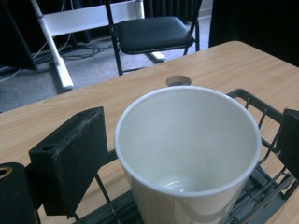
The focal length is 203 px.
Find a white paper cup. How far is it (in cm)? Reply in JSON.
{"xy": [187, 154], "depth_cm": 15.0}
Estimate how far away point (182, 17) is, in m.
2.057
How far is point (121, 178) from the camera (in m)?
0.242
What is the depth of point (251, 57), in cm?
46.2
